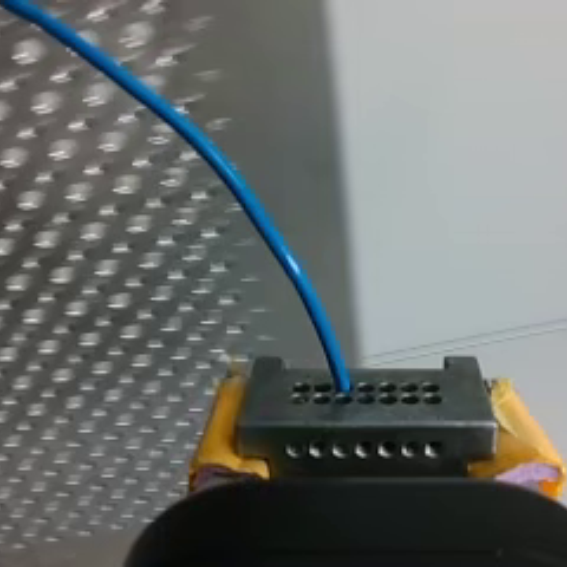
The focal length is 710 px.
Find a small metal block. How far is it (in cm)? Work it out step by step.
Position in the image: (409, 426)
Opposite edges: (239, 416), (492, 416)
Apparent span = 492 - 239 = 253 px
True span: about 4.3 cm
Depth = focal length * true span / apparent span = 710 * 4.3 / 253 = 12.1 cm
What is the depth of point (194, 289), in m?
0.34
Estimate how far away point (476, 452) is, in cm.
12.3
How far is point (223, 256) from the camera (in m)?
0.34
